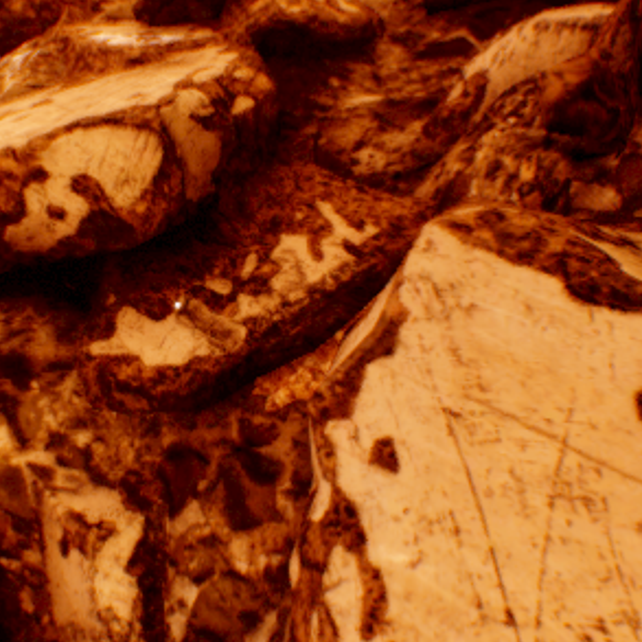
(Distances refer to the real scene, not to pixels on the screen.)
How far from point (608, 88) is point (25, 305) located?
8.99 feet

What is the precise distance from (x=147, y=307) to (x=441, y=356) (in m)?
1.56

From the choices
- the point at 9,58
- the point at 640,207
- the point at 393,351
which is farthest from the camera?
the point at 9,58

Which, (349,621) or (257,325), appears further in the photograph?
(257,325)

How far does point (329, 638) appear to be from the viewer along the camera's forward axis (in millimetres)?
2280

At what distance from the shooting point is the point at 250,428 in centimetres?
324

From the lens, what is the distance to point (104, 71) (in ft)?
14.0

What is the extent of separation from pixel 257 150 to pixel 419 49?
1.55 meters

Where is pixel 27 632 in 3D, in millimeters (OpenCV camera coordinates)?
(-1278, 1340, 2919)

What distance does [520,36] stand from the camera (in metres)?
3.71

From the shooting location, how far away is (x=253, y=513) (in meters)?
2.91

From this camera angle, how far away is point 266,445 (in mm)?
3143

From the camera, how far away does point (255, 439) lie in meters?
3.18

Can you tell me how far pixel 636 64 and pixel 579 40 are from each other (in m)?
0.62

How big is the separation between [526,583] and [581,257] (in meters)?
1.00

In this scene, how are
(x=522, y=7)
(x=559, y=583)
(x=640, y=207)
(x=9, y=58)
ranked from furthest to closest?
(x=9, y=58), (x=522, y=7), (x=640, y=207), (x=559, y=583)

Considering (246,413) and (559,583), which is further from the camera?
(246,413)

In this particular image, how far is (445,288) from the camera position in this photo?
242 centimetres

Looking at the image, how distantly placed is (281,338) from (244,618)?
1212 millimetres

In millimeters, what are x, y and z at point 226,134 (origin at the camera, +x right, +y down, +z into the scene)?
(-484, -930, 3405)

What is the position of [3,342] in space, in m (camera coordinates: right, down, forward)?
(-1.54, 0.10, 3.16)

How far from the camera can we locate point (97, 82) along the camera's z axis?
3994 millimetres

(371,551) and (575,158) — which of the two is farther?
(575,158)
